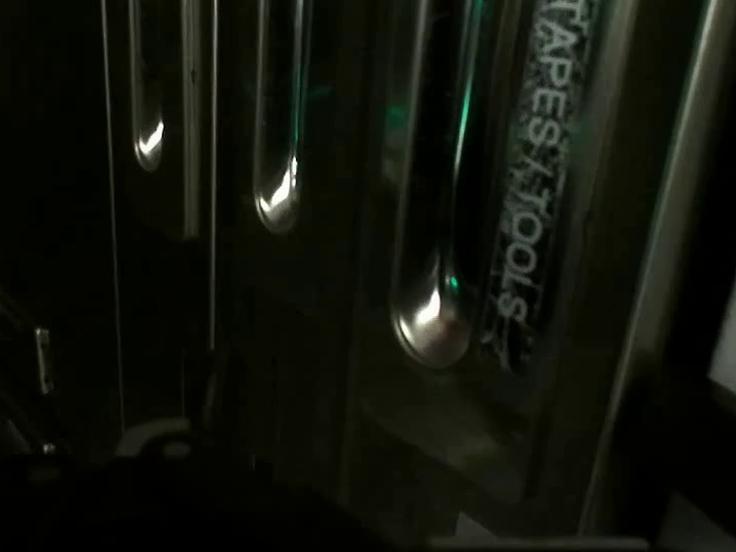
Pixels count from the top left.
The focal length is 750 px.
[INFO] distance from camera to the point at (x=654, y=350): 15.1 centimeters
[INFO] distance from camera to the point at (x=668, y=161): 13.2 centimeters
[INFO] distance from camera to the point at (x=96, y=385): 42.7 centimeters
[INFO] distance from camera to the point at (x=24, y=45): 40.6 centimeters
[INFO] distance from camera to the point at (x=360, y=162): 18.5 centimeters
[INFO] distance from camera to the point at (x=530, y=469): 16.6 centimeters
